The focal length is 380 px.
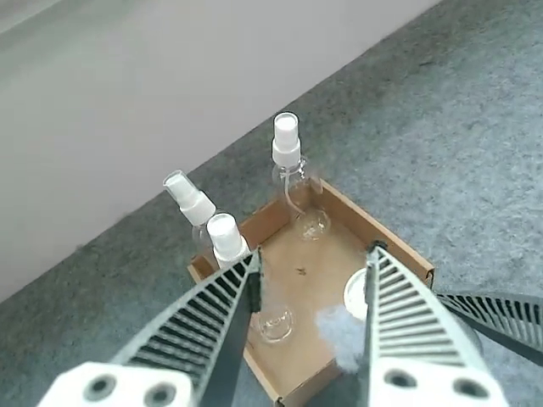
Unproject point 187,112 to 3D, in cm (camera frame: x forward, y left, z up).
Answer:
(47.3, 10.3, 11.3)

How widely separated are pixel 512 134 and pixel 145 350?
0.389 m

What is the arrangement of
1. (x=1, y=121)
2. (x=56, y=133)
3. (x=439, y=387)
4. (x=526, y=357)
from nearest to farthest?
(x=439, y=387) < (x=526, y=357) < (x=1, y=121) < (x=56, y=133)

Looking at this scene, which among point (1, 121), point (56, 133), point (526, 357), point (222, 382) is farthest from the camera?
point (56, 133)

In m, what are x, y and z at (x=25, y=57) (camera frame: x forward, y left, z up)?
(0.342, 0.219, 0.131)

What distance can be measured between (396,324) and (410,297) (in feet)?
0.039

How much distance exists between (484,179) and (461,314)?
23.3cm

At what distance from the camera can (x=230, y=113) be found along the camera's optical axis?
512 mm

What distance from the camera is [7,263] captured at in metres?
0.439

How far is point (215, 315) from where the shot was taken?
0.101 m

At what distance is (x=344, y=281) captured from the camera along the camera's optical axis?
324mm

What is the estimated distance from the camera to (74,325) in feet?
1.242

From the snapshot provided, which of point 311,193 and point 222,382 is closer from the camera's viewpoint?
point 222,382

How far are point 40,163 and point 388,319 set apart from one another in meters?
0.414

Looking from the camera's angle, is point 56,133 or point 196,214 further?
point 56,133

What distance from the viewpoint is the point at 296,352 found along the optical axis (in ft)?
0.991

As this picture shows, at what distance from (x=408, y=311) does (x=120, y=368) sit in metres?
0.068

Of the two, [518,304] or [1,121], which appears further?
[1,121]

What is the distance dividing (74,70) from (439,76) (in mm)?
386

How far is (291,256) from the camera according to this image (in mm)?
353

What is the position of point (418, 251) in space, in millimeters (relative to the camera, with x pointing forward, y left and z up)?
(323, -124, -40)

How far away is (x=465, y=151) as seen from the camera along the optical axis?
1.201 feet

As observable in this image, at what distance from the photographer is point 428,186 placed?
14.00 inches
